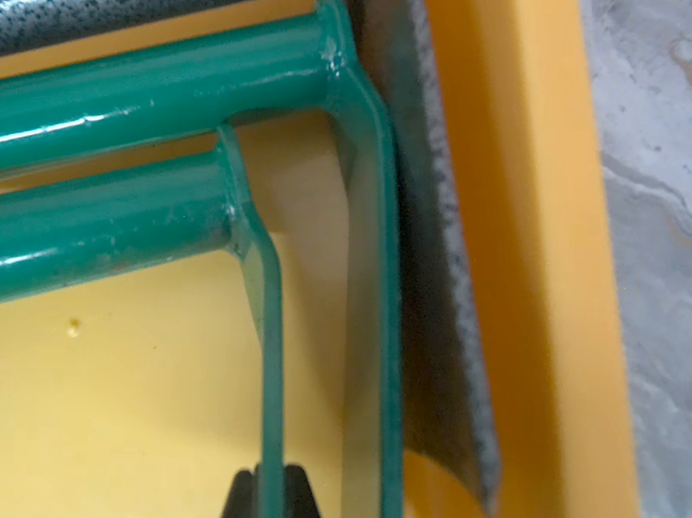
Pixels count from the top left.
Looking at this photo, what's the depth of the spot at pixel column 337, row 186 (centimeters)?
I'd say 12.8 cm.
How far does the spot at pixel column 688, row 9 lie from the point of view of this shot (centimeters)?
Looks like 13.8 cm.
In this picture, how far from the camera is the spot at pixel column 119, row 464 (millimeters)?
128 mm from the camera.
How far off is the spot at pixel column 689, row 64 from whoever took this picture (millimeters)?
The camera is 137 mm from the spot at pixel column 689, row 64.
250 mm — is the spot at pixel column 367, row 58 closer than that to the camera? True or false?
True
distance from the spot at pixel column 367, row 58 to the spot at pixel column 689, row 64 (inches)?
That's roughly 3.5 in.
